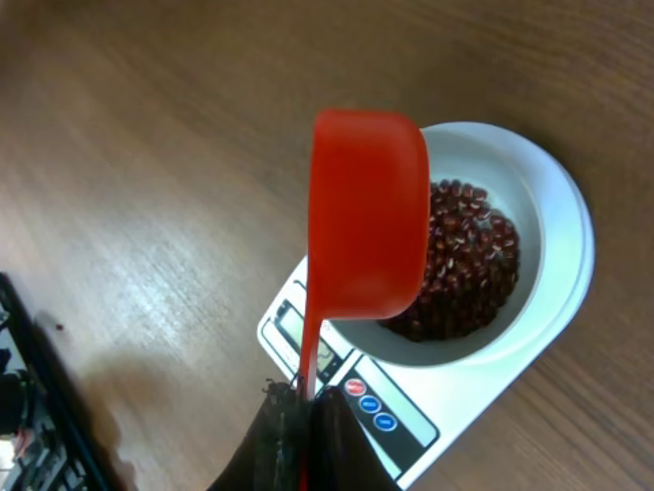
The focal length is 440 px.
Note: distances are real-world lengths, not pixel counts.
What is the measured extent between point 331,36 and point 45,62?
475mm

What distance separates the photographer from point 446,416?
263mm

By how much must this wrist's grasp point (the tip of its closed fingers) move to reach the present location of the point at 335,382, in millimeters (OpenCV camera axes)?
(9, 60, 210)

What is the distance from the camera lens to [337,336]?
1.006ft

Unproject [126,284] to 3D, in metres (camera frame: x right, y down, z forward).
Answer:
(-0.209, 0.040, 0.451)

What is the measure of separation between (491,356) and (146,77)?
17.99 inches

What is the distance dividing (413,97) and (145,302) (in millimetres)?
313

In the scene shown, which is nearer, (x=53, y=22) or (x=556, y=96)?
(x=556, y=96)

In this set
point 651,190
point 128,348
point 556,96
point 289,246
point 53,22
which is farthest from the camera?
point 53,22

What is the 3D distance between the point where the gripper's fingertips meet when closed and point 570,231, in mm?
192

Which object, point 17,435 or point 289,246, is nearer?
point 289,246

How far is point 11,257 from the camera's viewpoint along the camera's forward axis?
57.3cm

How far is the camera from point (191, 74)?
1.486 ft

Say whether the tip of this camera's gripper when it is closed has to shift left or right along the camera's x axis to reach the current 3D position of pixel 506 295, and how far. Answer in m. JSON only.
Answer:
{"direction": "right", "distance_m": 0.098}

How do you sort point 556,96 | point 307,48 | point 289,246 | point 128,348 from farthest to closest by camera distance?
point 128,348, point 307,48, point 289,246, point 556,96

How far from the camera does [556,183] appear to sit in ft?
0.777

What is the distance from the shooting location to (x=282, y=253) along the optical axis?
36.3 cm

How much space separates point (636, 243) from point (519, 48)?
14.6cm

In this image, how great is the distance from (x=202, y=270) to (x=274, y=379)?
0.123 meters

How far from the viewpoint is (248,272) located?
377 mm

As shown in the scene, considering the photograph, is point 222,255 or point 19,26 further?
point 19,26

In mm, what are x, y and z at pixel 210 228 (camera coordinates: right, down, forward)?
(-108, -16, 406)

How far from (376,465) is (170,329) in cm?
38.5

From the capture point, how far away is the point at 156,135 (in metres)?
0.465

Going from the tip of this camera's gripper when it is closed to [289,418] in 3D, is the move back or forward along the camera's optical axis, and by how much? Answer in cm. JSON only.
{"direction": "back", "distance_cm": 1.9}

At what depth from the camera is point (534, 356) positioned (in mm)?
247

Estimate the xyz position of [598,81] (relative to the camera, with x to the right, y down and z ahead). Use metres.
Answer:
(0.165, -0.100, 0.272)
